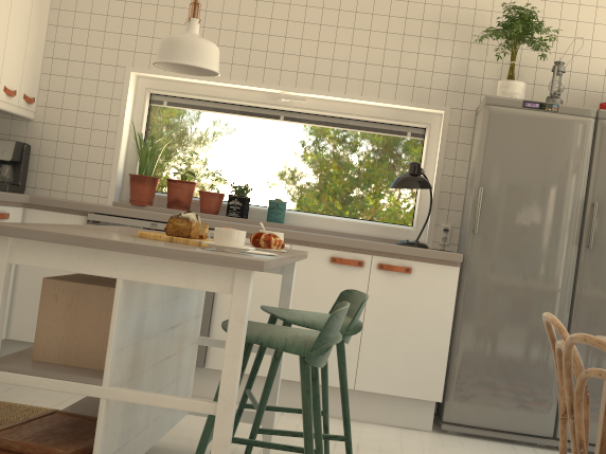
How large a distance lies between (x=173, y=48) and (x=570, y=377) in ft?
5.60

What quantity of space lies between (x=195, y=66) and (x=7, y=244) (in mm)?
883

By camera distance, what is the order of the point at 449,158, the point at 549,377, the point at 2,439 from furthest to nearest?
the point at 449,158, the point at 549,377, the point at 2,439

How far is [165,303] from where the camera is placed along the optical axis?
317cm

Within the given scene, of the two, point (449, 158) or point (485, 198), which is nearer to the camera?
point (485, 198)

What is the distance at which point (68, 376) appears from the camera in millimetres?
2595

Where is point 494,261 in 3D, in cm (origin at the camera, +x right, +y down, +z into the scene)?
(98, 18, 479)

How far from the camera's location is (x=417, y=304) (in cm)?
478

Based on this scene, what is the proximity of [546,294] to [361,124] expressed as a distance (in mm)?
1523

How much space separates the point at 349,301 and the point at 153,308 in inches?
35.0

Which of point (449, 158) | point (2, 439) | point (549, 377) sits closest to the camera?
point (2, 439)

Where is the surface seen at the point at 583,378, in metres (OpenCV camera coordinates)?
(0.61, 0.33, 2.02)

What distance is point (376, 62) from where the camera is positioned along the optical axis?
537 centimetres

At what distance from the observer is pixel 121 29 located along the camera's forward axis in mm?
5495

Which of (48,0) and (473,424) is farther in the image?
(48,0)

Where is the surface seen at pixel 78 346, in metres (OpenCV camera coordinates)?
(-0.64, 0.34, 2.72)

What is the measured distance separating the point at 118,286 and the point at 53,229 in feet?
0.99

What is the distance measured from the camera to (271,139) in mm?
5593

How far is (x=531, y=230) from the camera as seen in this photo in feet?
15.6

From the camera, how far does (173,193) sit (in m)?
5.45

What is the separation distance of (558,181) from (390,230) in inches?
43.5

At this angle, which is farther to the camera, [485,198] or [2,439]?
[485,198]

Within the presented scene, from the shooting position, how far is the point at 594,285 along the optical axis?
4745 mm
